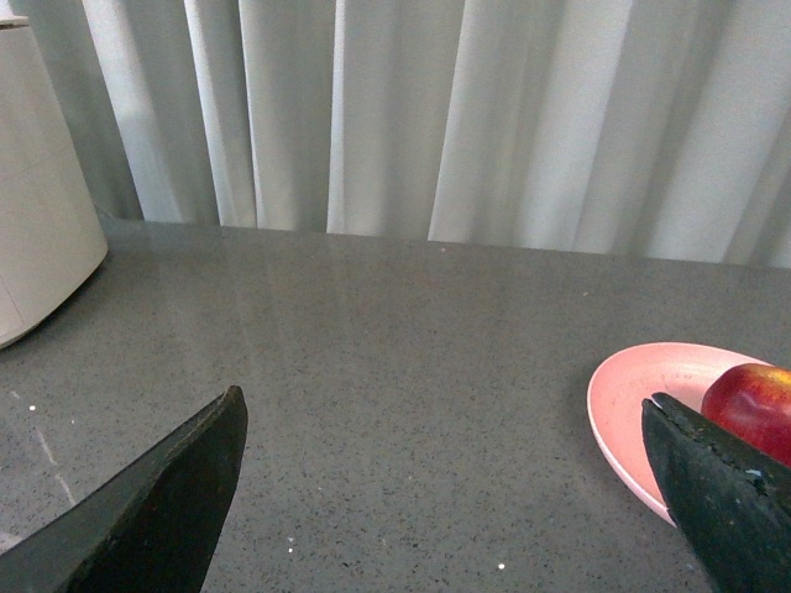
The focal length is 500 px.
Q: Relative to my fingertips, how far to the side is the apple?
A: 24.9 cm right
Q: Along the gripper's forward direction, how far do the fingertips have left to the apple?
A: 19.5 cm
